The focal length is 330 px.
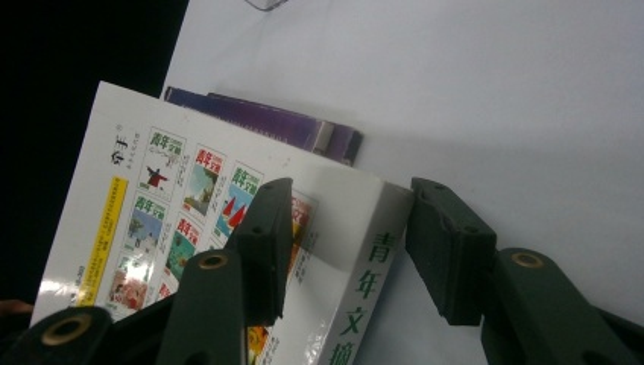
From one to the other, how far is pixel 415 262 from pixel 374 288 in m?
0.014

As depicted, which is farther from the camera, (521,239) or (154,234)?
(154,234)

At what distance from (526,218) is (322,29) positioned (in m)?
0.145

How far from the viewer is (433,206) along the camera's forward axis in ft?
0.258

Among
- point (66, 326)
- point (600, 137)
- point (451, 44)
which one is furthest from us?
point (451, 44)

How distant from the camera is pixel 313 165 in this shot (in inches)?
3.91

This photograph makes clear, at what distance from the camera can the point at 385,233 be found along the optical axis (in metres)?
0.089

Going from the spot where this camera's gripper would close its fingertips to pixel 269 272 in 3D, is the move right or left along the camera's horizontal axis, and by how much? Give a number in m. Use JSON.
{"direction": "left", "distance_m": 0.020}

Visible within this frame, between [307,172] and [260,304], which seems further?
[307,172]

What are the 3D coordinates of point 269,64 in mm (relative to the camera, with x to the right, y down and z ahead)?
(-35, -79, 220)

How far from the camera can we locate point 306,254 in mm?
96

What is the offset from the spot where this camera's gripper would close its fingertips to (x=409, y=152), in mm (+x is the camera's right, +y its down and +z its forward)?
(23, -18, 8)

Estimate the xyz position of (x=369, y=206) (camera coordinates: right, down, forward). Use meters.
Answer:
(0.012, 0.006, 0.085)

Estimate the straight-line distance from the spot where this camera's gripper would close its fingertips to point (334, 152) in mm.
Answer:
34

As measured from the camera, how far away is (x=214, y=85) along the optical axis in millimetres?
287

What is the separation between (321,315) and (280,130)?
95mm

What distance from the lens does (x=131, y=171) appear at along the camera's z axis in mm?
185

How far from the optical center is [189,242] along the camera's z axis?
0.156 m

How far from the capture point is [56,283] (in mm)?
199

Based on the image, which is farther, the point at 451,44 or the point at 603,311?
the point at 451,44

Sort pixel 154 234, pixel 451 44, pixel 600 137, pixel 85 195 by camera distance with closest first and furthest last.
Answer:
pixel 600 137
pixel 451 44
pixel 154 234
pixel 85 195

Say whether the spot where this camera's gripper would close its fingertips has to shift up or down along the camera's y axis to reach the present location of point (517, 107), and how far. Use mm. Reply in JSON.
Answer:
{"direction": "up", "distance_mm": 29}

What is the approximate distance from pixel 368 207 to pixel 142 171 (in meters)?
0.148

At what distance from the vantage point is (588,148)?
0.267ft

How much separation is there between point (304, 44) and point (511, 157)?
0.456 feet

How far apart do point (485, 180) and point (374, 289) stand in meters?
0.046

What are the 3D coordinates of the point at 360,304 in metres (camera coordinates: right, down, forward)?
(0.011, 0.034, 0.092)
